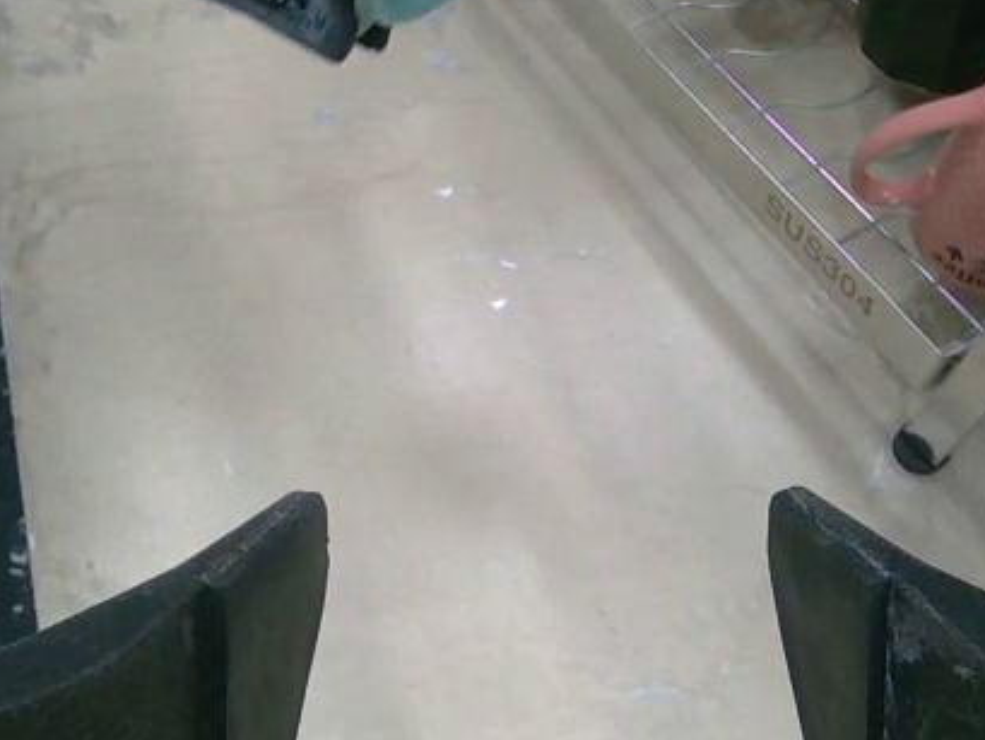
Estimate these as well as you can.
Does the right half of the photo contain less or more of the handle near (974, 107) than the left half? More
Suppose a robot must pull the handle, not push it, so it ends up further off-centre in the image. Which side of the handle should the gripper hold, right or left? Right
